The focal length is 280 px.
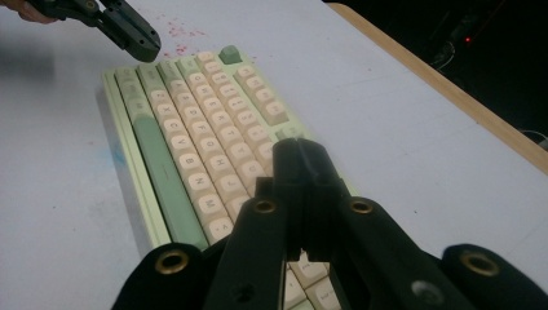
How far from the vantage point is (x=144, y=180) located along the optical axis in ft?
0.627

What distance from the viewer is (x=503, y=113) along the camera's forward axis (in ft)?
4.886

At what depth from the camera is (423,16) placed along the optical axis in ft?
4.645

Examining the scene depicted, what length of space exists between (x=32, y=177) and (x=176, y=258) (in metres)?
0.204

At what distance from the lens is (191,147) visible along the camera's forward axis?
209 millimetres

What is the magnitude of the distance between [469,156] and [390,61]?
0.193 m

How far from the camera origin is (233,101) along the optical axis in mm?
244

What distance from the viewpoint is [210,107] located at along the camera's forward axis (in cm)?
23.8

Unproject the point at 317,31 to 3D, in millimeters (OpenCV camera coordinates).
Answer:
(71, -198, 450)

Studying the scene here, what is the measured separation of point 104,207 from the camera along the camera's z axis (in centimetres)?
19.5

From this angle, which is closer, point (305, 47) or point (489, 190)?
point (489, 190)

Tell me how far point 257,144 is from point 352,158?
10.8cm

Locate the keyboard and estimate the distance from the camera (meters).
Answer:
[194, 141], 0.218 meters

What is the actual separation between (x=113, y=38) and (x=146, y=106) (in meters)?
0.054

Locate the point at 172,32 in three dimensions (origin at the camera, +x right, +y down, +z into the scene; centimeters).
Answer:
(-13.0, -15.7, 36.0)

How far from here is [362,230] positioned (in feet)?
0.212

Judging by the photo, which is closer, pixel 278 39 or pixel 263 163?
pixel 263 163
